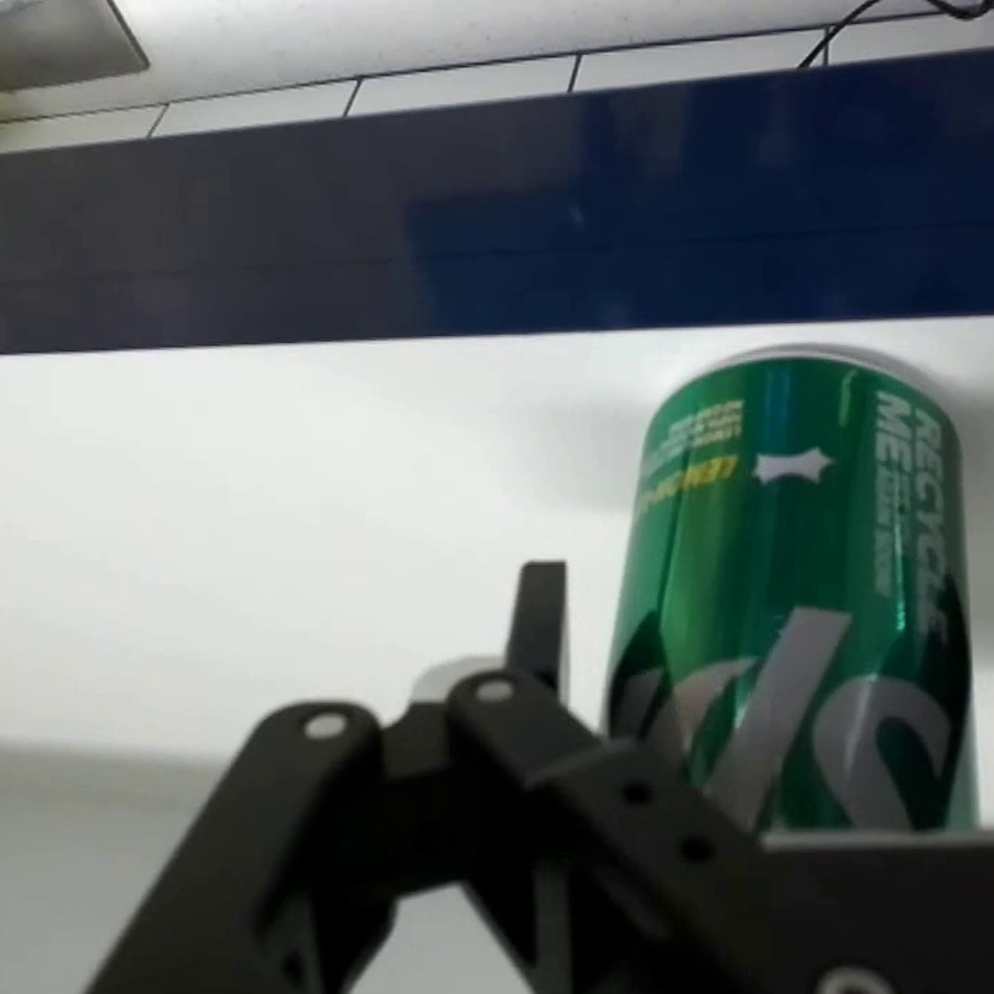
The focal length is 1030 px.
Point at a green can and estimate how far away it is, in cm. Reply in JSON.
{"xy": [793, 641], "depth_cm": 14.1}
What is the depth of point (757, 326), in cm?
17.3
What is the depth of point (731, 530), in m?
0.154
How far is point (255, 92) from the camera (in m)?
0.948
